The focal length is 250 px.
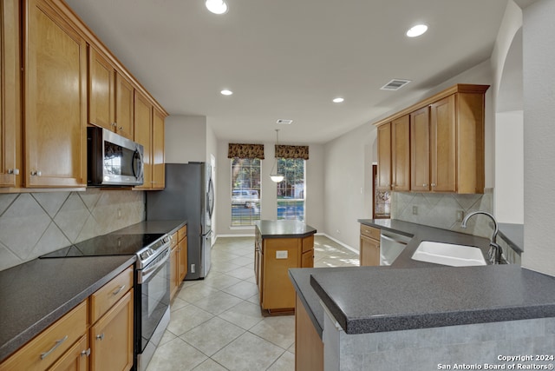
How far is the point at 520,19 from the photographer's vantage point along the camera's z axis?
1472 mm

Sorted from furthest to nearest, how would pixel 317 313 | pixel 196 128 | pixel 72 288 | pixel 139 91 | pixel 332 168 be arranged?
pixel 332 168 → pixel 196 128 → pixel 139 91 → pixel 72 288 → pixel 317 313

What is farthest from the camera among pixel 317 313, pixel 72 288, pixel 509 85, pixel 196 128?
pixel 196 128

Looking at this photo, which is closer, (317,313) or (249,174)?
(317,313)

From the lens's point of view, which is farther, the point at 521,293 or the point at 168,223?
the point at 168,223

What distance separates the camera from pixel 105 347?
146 cm

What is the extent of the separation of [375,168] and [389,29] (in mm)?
3899

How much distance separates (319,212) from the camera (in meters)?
7.20

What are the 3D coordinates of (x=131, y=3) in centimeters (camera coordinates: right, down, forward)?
(-95, -118, 164)

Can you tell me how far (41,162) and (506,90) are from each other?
3.25 meters

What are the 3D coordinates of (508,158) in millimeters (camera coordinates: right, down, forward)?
(1968, -229, 2150)

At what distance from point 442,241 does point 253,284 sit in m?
2.45

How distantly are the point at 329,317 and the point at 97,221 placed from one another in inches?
102

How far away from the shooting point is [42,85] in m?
1.38

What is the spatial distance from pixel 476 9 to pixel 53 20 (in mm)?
2649

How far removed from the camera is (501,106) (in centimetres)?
212

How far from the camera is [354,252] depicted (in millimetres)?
5297

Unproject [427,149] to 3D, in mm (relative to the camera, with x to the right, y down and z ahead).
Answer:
(1630, -397, 2752)

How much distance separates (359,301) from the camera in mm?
665

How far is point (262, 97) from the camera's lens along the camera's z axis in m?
3.38

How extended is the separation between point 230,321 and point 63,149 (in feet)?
7.01

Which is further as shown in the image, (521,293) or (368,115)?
(368,115)

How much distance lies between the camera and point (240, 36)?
6.54ft
